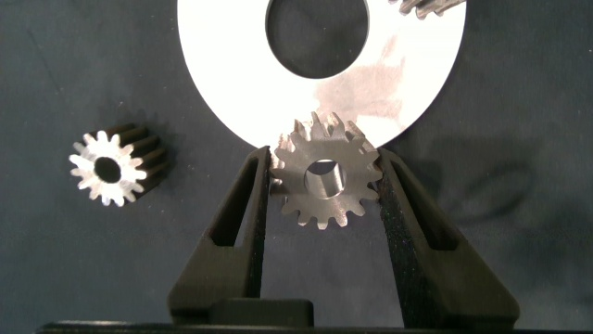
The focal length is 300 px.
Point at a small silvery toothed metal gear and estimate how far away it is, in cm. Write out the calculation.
Pixel: (334, 190)
Opposite edges: (271, 170), (380, 170)
Apparent span = 380 - 271 = 109 px
Actual span ≈ 3.9 cm
Distance = focal length × actual span / apparent span = 300 × 3.9 / 109 = 10.7 cm
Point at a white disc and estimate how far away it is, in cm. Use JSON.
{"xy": [380, 94], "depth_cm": 15.4}
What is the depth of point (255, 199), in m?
0.091
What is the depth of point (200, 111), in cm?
16.7
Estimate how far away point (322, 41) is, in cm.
15.1
